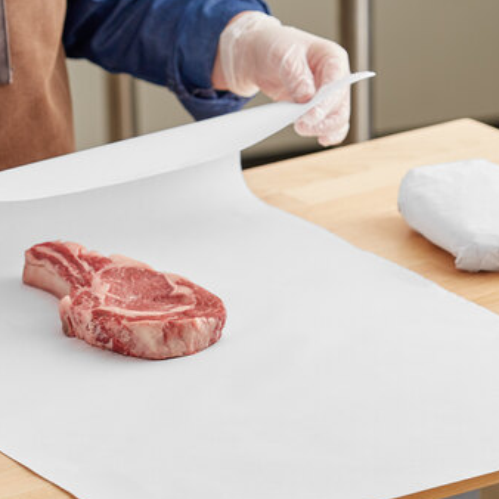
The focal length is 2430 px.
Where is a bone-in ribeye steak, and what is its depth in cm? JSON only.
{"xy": [124, 301], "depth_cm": 234.2}
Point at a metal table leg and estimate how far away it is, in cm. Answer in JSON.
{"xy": [358, 40], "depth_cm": 387.2}
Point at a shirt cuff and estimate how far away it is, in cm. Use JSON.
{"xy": [205, 49], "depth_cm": 274.7}
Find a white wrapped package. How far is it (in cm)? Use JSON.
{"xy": [479, 214], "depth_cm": 247.5}
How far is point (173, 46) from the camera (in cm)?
278.8
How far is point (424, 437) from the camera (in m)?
2.136
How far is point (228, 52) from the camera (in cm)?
273.2
